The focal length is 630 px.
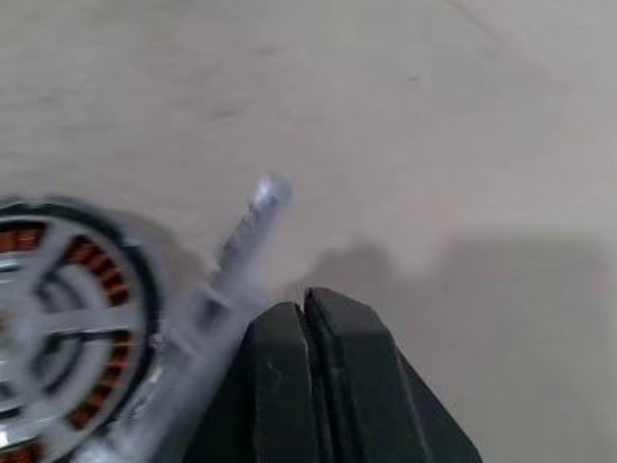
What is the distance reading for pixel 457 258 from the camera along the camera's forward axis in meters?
0.20

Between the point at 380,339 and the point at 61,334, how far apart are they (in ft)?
0.33

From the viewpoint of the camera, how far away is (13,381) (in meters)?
0.14

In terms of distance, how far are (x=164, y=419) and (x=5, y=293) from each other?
78mm

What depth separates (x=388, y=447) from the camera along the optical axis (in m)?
0.06

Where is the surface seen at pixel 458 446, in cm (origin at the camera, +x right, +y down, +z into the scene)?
(1.6, 2.3, 6.6)

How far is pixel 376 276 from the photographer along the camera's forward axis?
0.646ft

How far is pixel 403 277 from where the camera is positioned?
19.8 centimetres

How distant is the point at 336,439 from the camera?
64mm

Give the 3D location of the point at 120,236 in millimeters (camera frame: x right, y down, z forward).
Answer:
(-50, 1, 163)

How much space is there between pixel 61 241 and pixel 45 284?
1.3 cm

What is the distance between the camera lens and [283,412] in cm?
6.5

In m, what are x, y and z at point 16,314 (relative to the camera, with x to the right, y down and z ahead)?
(-0.073, 0.021, 0.151)

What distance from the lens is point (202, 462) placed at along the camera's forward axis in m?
0.06

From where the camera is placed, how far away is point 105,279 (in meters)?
0.15
